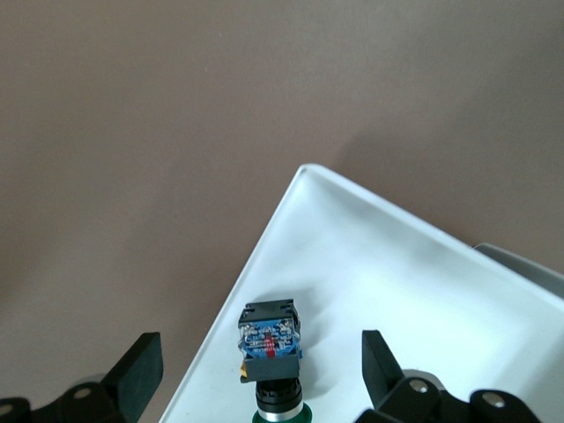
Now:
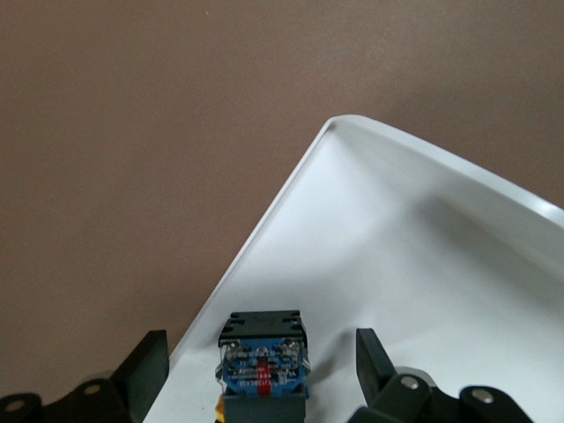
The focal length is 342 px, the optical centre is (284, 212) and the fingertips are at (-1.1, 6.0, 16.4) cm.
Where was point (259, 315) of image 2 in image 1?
[264, 305]
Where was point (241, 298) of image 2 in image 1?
[251, 292]
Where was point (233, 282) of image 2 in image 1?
[246, 281]
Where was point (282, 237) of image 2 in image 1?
[276, 249]
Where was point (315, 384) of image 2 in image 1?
[307, 349]
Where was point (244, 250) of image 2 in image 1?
[251, 260]
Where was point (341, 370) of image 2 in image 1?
[325, 339]
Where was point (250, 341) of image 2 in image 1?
[259, 323]
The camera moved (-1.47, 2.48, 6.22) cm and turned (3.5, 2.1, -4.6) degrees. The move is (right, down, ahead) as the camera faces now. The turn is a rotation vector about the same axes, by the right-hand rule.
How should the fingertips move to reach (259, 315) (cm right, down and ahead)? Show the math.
Match in image 1: (264, 305)
Lens distortion: small, but there's too little parallax to triangulate reliably
Estimated depth ≈ 15.4 cm
Right of the camera = (x - centre x) × depth / focal length = (259 - 284) × 15.4 / 342 = -1.1 cm
Down from the camera = (y - centre y) × depth / focal length = (315 - 212) × 15.4 / 342 = 4.6 cm
Offset = (right, down, depth) - fingertips = (-1.1, 4.6, 15.4) - (-1.1, 6.0, 16.4) = (0.0, -1.4, -1.0) cm
Between the fingers? maybe
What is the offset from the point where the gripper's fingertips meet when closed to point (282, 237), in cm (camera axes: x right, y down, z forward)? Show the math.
Match in image 1: (276, 249)
Lens distortion: small
Without the rotation = (276, 249) rotated by (-3.5, -2.1, 4.6) degrees = (260, 269)
Parallax in y = 269 - 237 = 32 px
Pixels from centre = 269 - 212 = 57 px
Depth = (focal length × move down - pixels from centre × move ahead) / parallax = (342 × 2.48 - 57 × 6.22) / 32 = (848.16 - 354.54) / 32 = 493.62 / 32 = 15.4 cm
Right of the camera = (x - centre x) × depth / focal length = (282 - 284) × 15.4 / 342 = -0.1 cm
Down from the camera = (y - centre y) × depth / focal length = (237 - 212) × 15.4 / 342 = 1.1 cm
Offset = (right, down, depth) - fingertips = (-0.1, 1.1, 15.4) - (-1.1, 6.0, 16.4) = (1.0, -4.9, -1.0) cm
Between the fingers? no
